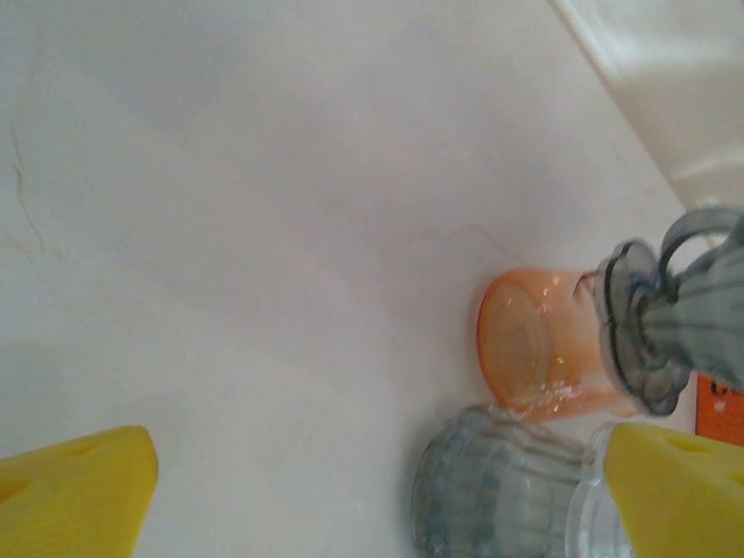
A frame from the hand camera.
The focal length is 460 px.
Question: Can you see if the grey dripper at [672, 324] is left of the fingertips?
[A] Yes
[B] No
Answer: B

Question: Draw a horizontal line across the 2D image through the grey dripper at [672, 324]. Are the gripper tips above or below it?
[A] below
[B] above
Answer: A

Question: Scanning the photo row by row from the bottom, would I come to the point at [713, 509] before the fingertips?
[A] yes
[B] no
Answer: A

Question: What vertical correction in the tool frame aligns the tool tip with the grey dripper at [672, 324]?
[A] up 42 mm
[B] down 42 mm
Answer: B

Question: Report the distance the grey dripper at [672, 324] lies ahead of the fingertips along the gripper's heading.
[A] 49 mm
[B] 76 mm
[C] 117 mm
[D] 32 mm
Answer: C

